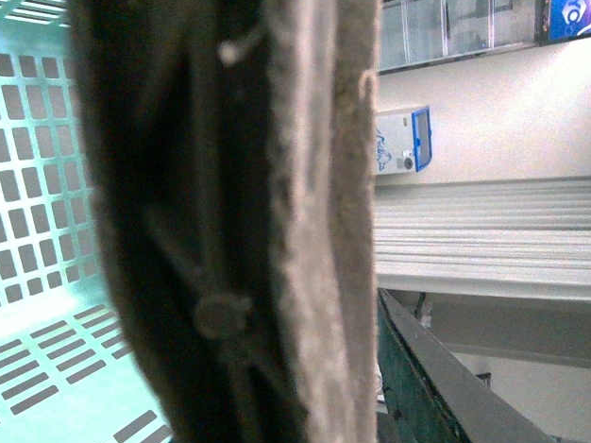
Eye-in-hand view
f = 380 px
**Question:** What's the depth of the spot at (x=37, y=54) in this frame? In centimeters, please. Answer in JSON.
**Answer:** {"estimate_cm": 26.1}

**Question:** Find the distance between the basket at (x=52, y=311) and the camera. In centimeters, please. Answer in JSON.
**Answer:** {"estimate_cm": 29.6}

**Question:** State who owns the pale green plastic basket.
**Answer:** Can't tell from the photo.

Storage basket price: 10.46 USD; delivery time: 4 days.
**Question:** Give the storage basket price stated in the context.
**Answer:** 10.46 USD

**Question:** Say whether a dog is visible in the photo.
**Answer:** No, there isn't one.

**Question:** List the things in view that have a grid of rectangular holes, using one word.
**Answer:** Basket

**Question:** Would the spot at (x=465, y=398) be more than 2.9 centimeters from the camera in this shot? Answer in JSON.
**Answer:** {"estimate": true}

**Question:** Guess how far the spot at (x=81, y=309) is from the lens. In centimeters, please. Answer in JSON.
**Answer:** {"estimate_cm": 30.3}

